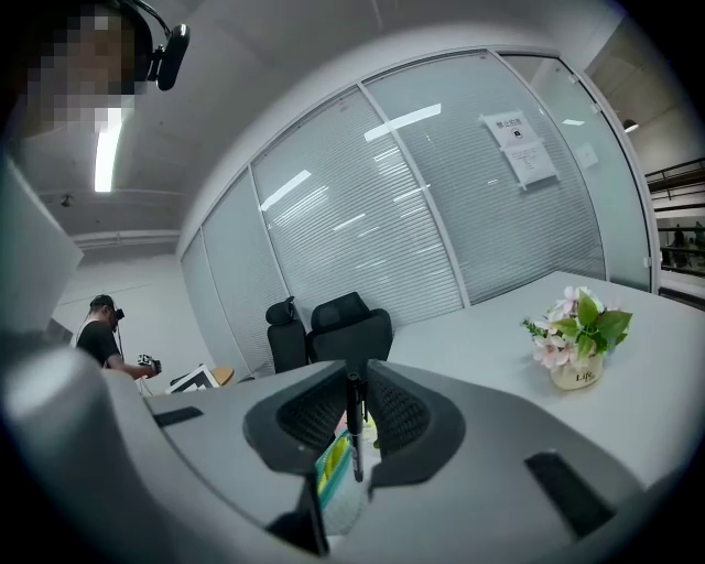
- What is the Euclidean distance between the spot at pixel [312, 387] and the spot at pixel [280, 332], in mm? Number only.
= 1146
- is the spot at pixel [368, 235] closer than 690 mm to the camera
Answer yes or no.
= no
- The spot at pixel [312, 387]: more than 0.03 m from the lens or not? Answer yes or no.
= yes
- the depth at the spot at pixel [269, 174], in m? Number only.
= 1.103
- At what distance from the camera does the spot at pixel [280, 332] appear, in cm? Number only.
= 104.6
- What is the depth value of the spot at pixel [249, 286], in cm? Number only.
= 135.7
